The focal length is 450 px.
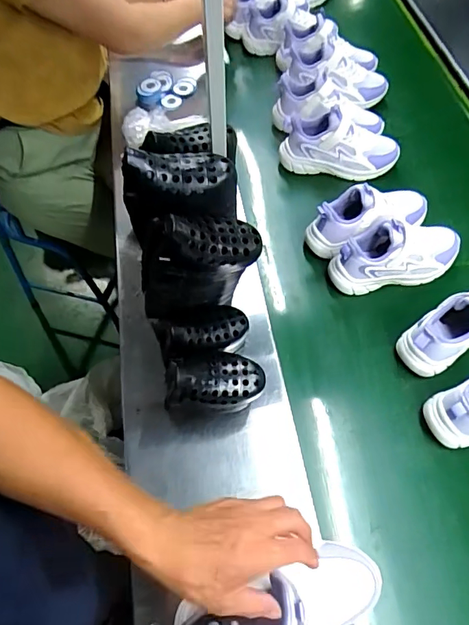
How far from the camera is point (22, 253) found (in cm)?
166.9

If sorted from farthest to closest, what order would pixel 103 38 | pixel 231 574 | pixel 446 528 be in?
1. pixel 103 38
2. pixel 446 528
3. pixel 231 574

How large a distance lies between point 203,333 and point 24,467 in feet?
1.02

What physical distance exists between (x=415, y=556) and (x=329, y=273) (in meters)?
0.43

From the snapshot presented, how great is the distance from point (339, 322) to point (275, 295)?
0.391 ft

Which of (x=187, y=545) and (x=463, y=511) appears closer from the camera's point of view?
(x=187, y=545)

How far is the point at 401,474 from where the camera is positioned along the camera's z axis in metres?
0.62

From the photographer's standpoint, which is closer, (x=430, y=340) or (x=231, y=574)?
(x=231, y=574)

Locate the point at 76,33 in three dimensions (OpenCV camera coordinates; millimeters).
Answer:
(-302, -534, 854)

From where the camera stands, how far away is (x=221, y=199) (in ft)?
1.92

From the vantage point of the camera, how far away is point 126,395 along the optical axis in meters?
0.65

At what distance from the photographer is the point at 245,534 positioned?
1.278 feet

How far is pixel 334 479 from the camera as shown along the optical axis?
2.036 ft

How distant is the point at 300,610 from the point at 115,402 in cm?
86.8

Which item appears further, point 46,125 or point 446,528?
point 46,125

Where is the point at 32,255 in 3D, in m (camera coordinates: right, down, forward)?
(-0.754, -0.214, 1.669)

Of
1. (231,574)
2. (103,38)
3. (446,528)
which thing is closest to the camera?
(231,574)

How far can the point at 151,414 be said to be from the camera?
2.108ft

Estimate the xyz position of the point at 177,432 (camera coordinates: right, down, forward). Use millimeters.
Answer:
(-81, 170, 634)

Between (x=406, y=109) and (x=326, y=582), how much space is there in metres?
0.93

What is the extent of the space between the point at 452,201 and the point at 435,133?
0.554 feet

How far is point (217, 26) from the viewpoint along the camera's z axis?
0.50 meters

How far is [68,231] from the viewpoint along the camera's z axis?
110.1 centimetres
